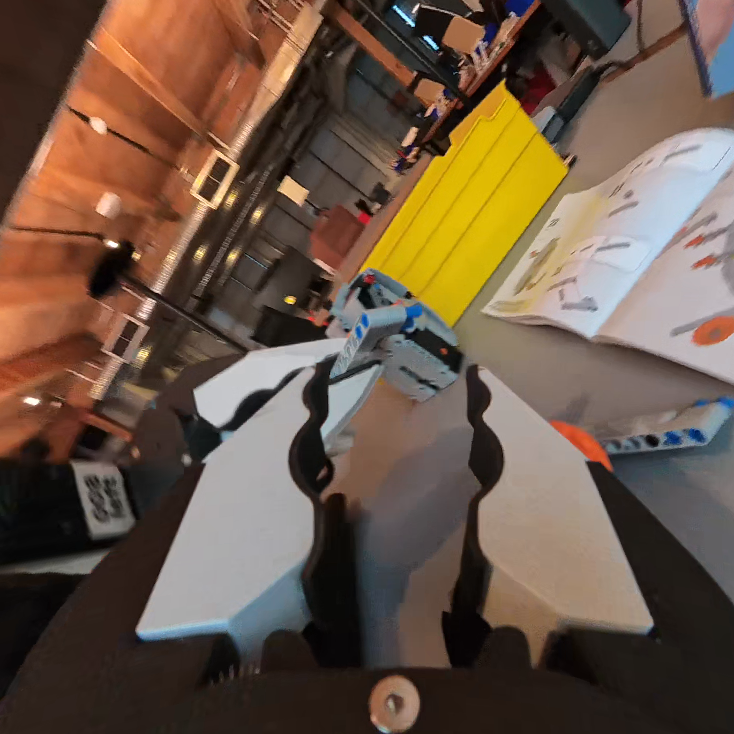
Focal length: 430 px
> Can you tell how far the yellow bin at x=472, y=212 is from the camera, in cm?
42.7
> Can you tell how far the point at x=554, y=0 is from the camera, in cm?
54.7
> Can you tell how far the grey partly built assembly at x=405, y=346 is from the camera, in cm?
36.6
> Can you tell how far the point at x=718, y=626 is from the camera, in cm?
5.4
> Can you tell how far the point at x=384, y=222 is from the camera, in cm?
163.2
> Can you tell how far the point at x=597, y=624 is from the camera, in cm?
5.6
